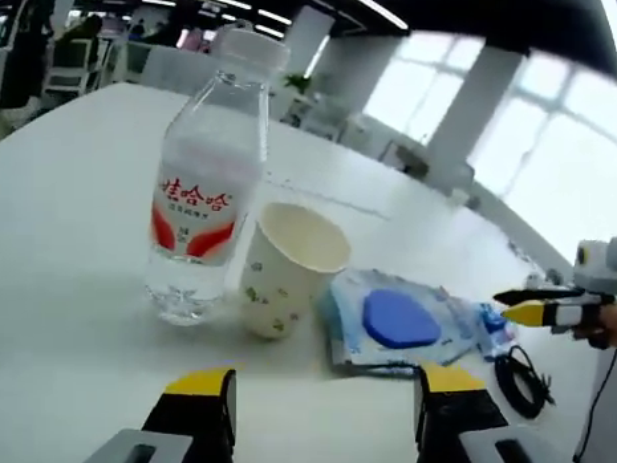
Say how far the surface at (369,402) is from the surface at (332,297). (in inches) Roughly 3.6 inches
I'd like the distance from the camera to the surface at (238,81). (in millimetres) Roughly 110 millimetres
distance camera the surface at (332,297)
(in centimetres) Roughly 23.2 centimetres
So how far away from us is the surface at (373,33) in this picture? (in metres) Roughly 4.179 metres
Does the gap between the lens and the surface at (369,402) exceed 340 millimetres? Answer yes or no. No
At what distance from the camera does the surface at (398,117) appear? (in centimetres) Roughly 346.8 centimetres
